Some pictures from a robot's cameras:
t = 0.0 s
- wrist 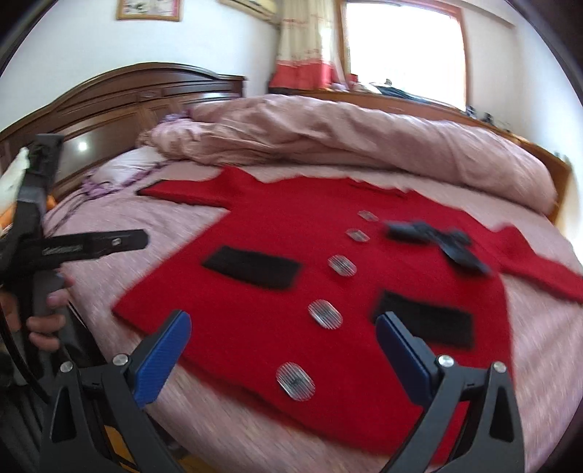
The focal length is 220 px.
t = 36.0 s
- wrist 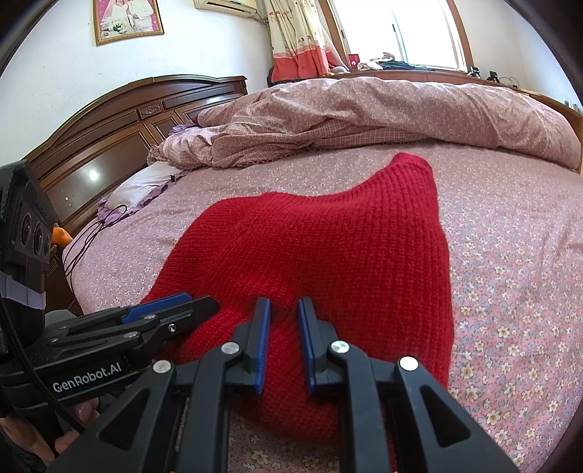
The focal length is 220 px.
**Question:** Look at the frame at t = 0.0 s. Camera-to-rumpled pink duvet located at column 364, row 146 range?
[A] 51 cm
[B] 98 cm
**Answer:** A

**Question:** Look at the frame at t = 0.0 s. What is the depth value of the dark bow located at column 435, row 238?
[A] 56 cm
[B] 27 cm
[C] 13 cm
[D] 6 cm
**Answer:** B

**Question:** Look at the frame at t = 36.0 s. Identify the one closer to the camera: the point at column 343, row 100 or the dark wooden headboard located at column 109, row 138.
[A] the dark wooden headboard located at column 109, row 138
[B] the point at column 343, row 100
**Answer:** B

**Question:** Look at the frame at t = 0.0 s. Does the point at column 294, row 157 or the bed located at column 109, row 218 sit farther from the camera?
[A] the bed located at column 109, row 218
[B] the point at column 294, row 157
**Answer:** B

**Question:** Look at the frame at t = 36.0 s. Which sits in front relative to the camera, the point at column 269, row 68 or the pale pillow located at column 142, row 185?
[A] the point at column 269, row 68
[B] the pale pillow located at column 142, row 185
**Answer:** B

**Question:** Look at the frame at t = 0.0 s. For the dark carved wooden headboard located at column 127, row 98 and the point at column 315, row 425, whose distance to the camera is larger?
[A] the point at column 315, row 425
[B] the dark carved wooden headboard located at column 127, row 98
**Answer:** B

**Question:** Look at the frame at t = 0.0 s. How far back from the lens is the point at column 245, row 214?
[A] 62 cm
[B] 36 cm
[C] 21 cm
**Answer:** B

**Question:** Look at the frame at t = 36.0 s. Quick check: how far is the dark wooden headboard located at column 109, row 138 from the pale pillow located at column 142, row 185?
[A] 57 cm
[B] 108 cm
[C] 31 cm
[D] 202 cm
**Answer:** A

